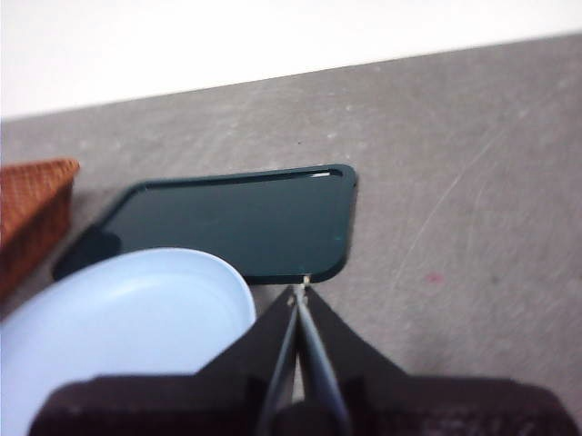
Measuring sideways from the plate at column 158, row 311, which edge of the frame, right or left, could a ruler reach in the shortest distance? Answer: Left
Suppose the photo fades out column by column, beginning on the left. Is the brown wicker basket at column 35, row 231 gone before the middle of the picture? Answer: Yes
